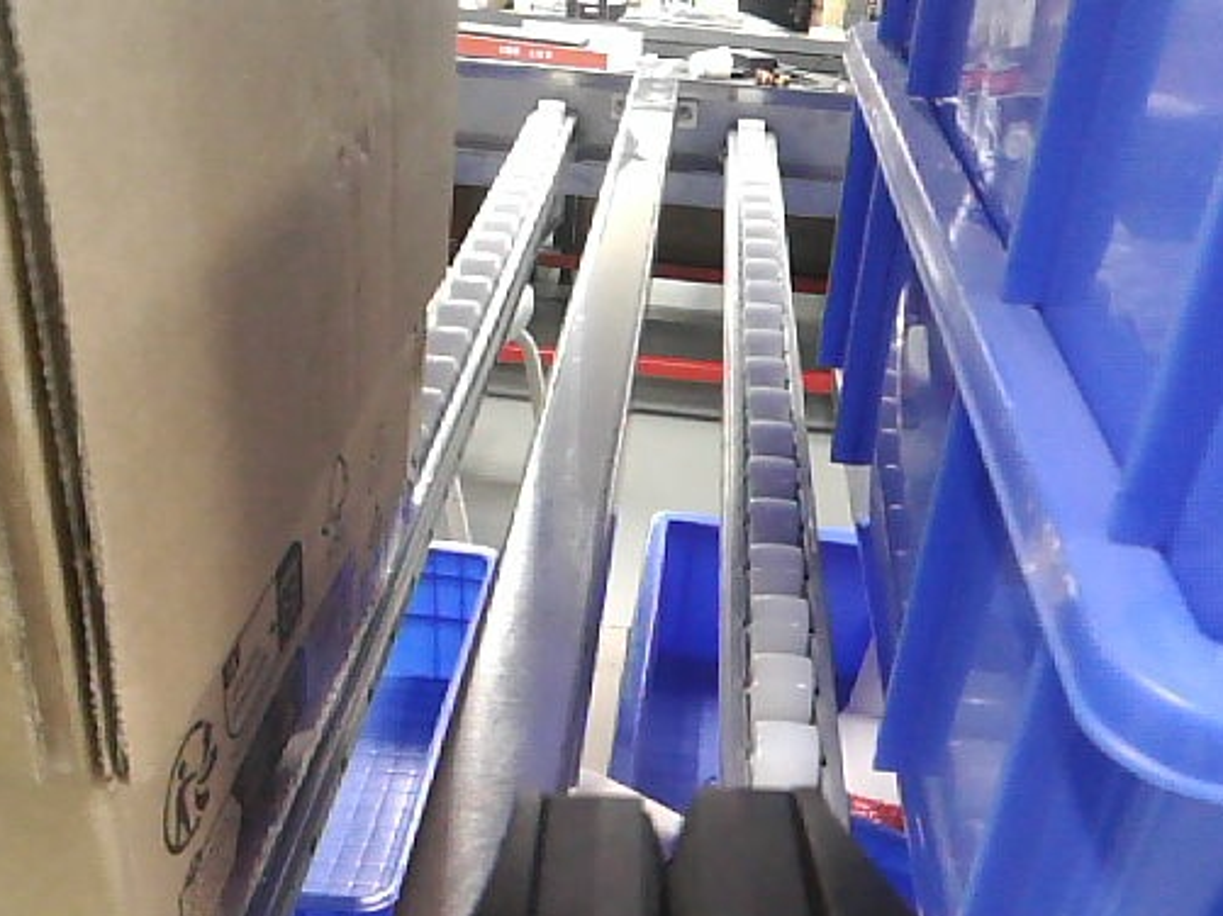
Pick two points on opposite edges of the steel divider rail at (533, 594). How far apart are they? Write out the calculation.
True span ≈ 4.1 cm
Endpoints: (492, 583), (600, 614)
Span in the image = √((600 - 492)² + (614 - 583)²) = 112 px
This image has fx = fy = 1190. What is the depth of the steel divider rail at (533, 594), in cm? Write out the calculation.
Depth = focal length × true span / span in the image = 1190 × 4.1 / 112 = 43.6 cm
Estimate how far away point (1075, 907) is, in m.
0.234
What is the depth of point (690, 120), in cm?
101.4
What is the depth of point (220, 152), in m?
0.210
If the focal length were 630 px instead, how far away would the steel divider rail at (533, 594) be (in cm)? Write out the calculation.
Depth = focal length × true span / span in the image = 630 × 4.1 / 112 = 23.1 cm
